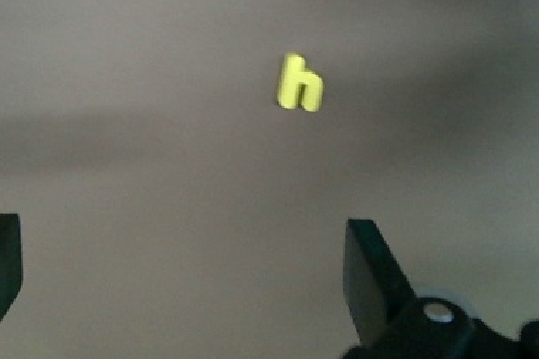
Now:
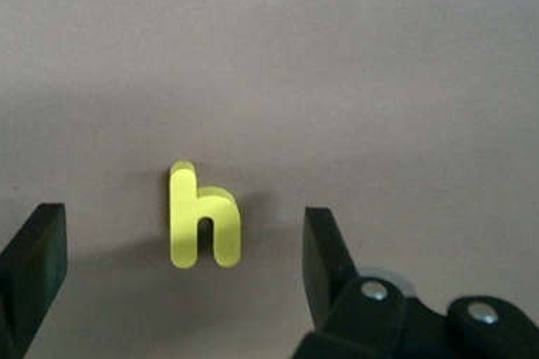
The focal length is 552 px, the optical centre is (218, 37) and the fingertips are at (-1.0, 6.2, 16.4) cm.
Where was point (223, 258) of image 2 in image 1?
[308, 106]
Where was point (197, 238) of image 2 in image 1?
[296, 93]
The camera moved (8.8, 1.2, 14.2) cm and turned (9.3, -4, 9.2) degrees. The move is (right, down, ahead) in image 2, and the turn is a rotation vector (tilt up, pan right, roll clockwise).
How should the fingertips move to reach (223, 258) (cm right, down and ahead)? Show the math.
Match in image 1: (308, 106)
Lens distortion: small
With the camera's turn undone = (308, 106) rotated by (-9.3, 4, -9.2) degrees = (369, 182)
Parallax in x = 369 - 223 = 146 px
Pixels from centre = 369 - 218 = 151 px
Depth = (focal length * move right - pixels from centre * move ahead) / parallax = (552 * 8.8 - 151 * 14.2) / 146 = (4857.6 - 2144.2) / 146 = 2713.4 / 146 = 18.6 cm
Right of the camera = (x - centre x) * depth / focal length = (223 - 218) * 18.6 / 552 = 0.2 cm
Down from the camera = (y - centre y) * depth / focal length = (258 - 37) * 18.6 / 552 = 7.4 cm
Offset = (right, down, depth) - fingertips = (0.2, 7.4, 18.6) - (-1.0, 6.2, 16.4) = (1.2, 1.2, 2.2) cm
Between the fingers? no
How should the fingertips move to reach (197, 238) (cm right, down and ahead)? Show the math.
Match in image 1: (296, 93)
Lens distortion: small
With the camera's turn undone = (296, 93) rotated by (-9.3, 4, -9.2) degrees = (354, 170)
Parallax in x = 354 - 197 = 157 px
Pixels from centre = 354 - 218 = 136 px
Depth = (focal length * move right - pixels from centre * move ahead) / parallax = (552 * 8.8 - 136 * 14.2) / 157 = (4857.6 - 1931.2) / 157 = 2926.4 / 157 = 18.6 cm
Right of the camera = (x - centre x) * depth / focal length = (197 - 218) * 18.6 / 552 = -0.7 cm
Down from the camera = (y - centre y) * depth / focal length = (238 - 37) * 18.6 / 552 = 6.8 cm
Offset = (right, down, depth) - fingertips = (-0.7, 6.8, 18.6) - (-1.0, 6.2, 16.4) = (0.3, 0.6, 2.2) cm
Between the fingers? no
